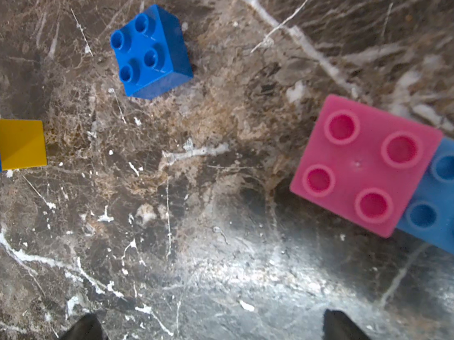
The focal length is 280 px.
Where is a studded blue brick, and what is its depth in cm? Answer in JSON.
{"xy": [154, 67], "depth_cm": 12.9}
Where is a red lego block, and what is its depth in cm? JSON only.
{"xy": [367, 155], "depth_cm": 8.2}
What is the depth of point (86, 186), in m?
0.195
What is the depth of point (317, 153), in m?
0.088
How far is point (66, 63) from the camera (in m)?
0.191
